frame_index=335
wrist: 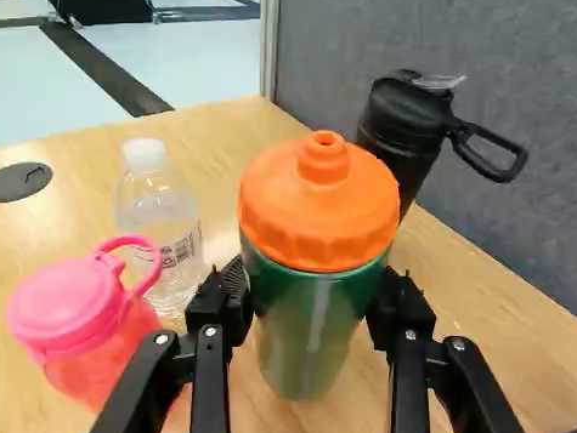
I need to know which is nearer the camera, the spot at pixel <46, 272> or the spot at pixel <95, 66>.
The spot at pixel <46, 272>
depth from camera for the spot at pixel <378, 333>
Approx. 13.8 cm
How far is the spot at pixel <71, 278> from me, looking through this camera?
Approx. 16.3 cm
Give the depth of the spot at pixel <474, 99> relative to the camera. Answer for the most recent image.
Approx. 37.3 cm
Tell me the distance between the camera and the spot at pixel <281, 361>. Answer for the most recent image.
Approx. 16.5 cm
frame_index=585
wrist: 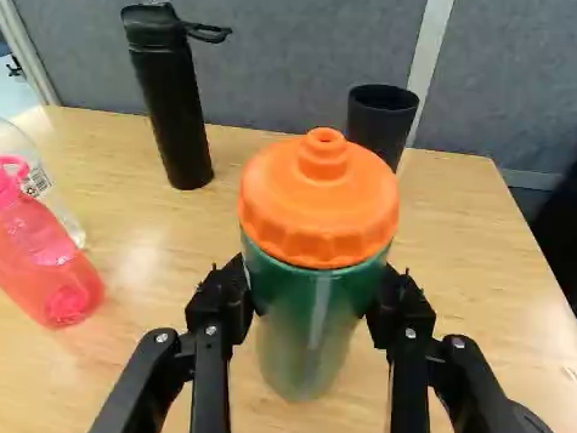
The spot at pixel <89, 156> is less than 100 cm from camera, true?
Yes
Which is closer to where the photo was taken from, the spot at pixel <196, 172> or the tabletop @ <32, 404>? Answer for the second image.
The tabletop @ <32, 404>
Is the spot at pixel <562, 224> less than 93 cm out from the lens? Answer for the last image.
Yes
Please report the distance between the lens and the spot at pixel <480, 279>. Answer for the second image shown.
Approx. 34.2 cm
